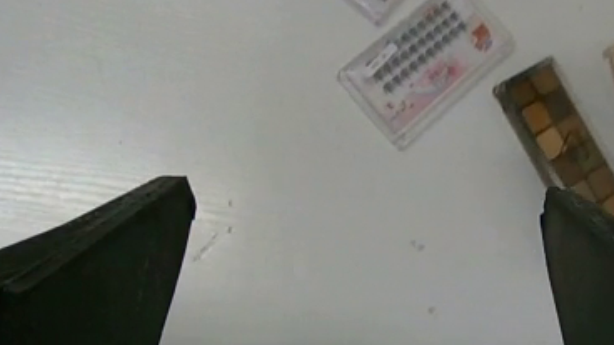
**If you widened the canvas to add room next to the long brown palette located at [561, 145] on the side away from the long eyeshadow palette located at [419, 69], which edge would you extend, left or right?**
right

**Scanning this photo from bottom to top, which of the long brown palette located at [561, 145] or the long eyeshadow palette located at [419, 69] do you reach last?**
the long eyeshadow palette

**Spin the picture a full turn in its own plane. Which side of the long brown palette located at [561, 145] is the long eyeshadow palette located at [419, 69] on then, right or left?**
left

